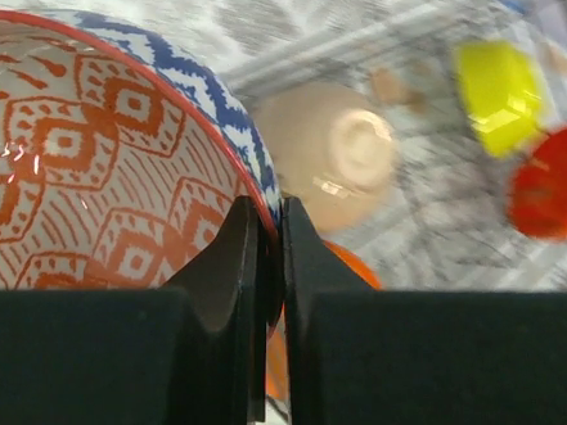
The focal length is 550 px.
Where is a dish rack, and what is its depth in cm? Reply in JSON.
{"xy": [440, 242], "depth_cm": 52.5}
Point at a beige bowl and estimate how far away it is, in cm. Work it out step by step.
Location: (325, 134)
Endpoints: (306, 85), (360, 220)
Apparent size = √((360 − 306)² + (220 − 85)²) = 145 px
Actual size ≈ 10.1 cm
Depth = focal length × actual size / apparent size = 550 × 10.1 / 145 = 38.3 cm
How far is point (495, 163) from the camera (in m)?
0.589
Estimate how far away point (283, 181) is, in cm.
37.1
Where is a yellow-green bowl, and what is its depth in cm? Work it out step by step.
Location: (496, 69)
Endpoints: (488, 41), (515, 150)
Apparent size = √((515 − 488)² + (150 − 41)²) = 112 px
Actual size ≈ 9.7 cm
Depth = focal length × actual size / apparent size = 550 × 9.7 / 112 = 47.6 cm
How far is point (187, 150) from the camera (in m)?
0.158
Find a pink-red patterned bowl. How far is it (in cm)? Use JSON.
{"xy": [64, 149], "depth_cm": 16.9}
